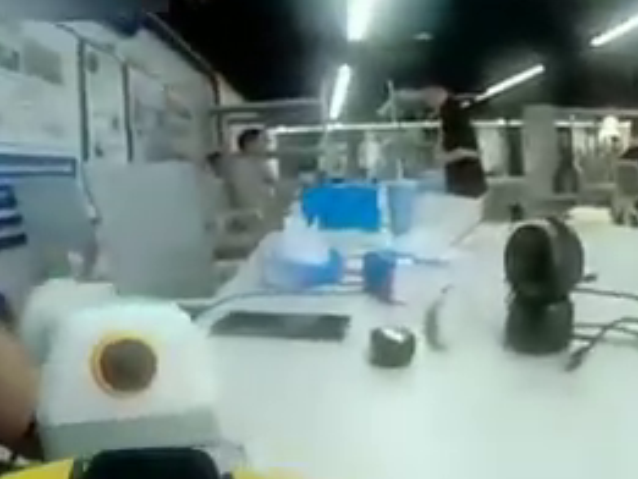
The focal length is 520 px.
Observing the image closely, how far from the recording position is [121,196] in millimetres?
1246

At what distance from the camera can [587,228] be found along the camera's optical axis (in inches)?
55.94

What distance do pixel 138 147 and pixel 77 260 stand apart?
1.463 m

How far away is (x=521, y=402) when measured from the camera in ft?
1.342

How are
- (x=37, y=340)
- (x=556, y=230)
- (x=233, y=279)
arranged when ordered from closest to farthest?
(x=37, y=340)
(x=556, y=230)
(x=233, y=279)

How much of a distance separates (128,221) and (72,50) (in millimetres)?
1638

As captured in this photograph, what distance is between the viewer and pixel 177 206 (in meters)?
1.506

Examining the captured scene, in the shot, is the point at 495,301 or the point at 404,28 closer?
the point at 495,301

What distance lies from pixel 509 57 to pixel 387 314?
5.205 metres

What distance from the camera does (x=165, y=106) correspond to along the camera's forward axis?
153.27 inches

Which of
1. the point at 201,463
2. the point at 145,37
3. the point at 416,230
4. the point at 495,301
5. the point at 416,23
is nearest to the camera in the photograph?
the point at 201,463

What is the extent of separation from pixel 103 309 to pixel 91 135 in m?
2.695

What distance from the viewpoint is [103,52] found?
275.4 cm

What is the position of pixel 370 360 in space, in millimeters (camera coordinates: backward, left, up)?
(-534, -57, -125)

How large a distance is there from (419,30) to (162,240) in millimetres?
4351

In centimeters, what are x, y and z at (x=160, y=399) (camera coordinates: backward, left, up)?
(-19.6, 6.2, -6.6)

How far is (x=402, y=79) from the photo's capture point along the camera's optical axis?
208.34 inches

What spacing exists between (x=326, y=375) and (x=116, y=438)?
1.062 ft

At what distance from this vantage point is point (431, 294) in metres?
0.812

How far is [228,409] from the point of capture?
420 millimetres

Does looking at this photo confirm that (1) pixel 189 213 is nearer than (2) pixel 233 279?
No

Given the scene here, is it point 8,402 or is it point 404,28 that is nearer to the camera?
point 8,402

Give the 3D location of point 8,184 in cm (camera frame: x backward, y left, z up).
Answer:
(-177.6, 121.5, 22.0)
